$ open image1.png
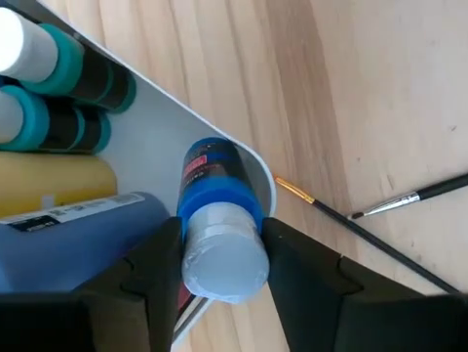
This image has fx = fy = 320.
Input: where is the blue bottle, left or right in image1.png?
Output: left
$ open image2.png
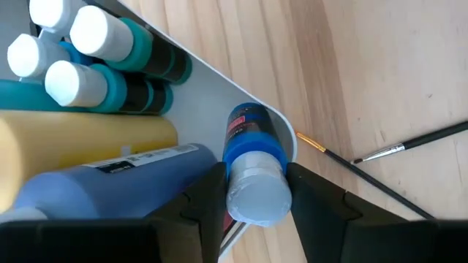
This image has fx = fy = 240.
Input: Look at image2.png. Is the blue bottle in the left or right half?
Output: left
